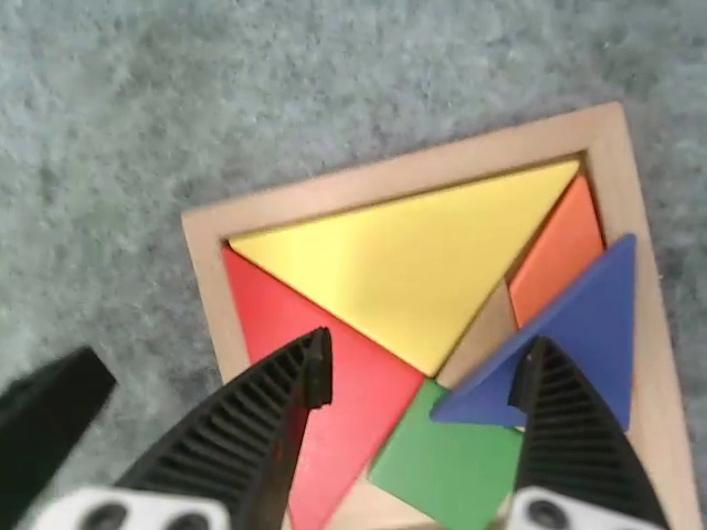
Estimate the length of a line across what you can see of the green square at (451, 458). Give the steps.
Real size ≈ 2.9 cm
Opposite edges: (420, 510), (472, 426)
Size in pixels = √((472 - 420)² + (510 - 426)²) = 99 px
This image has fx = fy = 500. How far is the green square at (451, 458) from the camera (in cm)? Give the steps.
Depth = focal length × real size / size in pixels = 500 × 2.9 / 99 = 14.6 cm
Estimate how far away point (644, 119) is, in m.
0.131
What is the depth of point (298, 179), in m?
0.148
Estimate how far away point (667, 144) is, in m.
0.131
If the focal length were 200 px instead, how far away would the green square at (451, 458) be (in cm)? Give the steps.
Depth = focal length × real size / size in pixels = 200 × 2.9 / 99 = 5.9 cm
